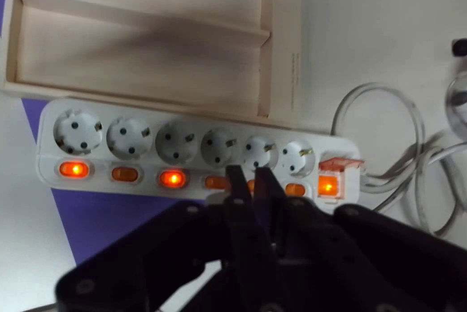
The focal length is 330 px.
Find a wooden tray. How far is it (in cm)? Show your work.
Pixel: (182, 50)
Edges: (2, 47), (299, 57)
Apparent size = √((299 - 2)² + (57 - 47)²) = 297 px
Physical size ≈ 28.4 cm
Distance from the camera = focal length · physical size / apparent size = 330 · 28.4 / 297 = 31.6 cm
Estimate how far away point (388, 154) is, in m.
0.415
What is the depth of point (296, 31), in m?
0.356
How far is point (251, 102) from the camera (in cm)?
36.1
